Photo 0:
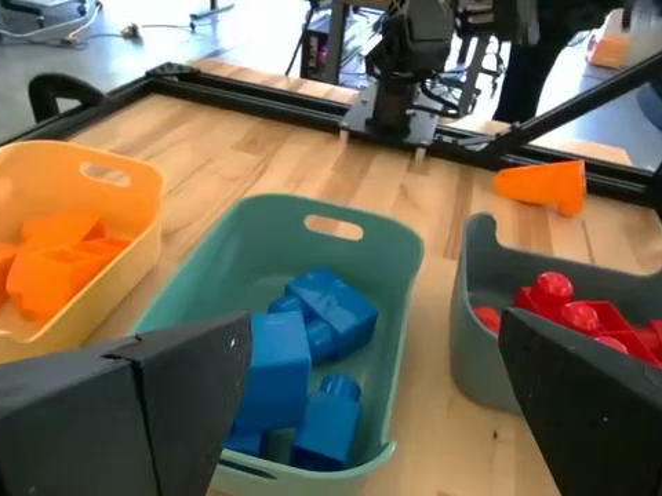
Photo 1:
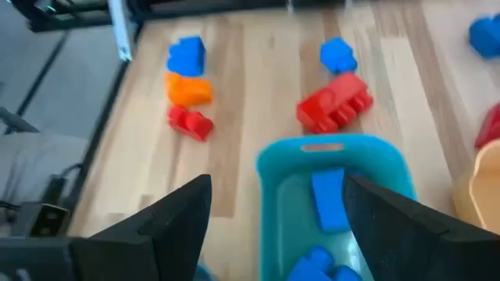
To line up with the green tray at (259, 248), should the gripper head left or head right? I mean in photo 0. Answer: Left
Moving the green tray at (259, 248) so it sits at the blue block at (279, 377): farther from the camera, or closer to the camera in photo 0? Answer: Closer
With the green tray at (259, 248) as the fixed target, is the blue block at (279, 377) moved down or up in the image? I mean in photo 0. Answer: Up
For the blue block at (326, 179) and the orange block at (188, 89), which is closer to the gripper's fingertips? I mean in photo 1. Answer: The blue block
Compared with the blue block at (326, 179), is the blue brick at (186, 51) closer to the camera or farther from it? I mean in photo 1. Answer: Farther
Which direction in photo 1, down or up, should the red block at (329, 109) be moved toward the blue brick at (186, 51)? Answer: Up
